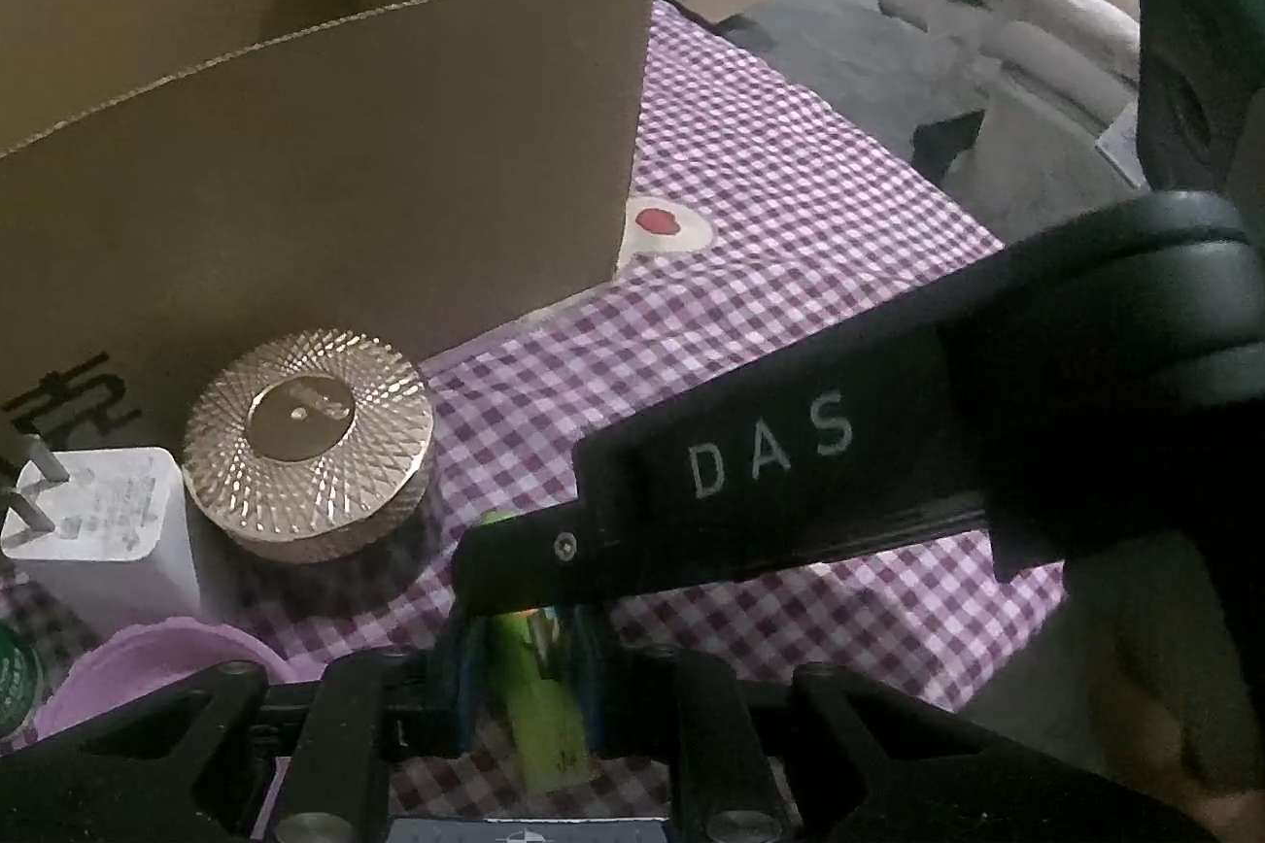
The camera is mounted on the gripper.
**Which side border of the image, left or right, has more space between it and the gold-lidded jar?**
right

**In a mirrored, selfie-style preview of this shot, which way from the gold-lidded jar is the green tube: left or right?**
left

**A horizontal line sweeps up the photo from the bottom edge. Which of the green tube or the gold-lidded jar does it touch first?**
the green tube

